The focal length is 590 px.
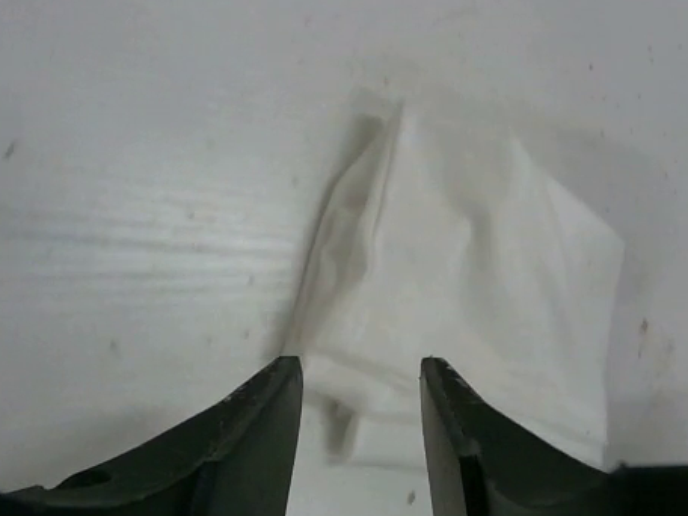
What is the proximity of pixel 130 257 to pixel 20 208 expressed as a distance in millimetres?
33

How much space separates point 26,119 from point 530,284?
0.202 m

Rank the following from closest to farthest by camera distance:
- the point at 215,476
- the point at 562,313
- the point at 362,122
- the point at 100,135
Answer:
the point at 215,476, the point at 100,135, the point at 362,122, the point at 562,313

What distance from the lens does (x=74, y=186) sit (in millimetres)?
186

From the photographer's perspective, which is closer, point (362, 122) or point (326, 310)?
point (326, 310)

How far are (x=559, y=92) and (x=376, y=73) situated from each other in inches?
5.08

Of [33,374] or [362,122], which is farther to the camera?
[362,122]

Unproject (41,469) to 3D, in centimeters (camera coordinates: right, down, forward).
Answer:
(-8.7, 6.1, 16.8)

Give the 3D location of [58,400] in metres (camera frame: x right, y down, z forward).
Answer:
(-0.084, 0.042, 0.173)

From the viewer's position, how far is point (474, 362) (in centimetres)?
24.3

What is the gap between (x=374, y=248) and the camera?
21.3 cm

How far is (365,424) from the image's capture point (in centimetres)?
21.5

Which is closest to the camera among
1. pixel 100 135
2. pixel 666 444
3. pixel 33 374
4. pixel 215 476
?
pixel 215 476

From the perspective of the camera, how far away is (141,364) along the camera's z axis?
0.615ft

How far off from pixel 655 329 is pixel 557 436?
0.128 meters

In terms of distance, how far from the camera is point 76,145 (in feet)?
0.617

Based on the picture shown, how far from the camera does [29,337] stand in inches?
6.79

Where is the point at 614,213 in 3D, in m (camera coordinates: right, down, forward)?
(0.162, -0.027, 0.345)

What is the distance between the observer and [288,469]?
0.131 metres

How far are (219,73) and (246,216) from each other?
5.2 centimetres

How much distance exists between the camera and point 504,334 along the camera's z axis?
253 millimetres

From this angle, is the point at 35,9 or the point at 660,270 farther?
the point at 660,270

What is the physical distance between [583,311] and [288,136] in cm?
17.1
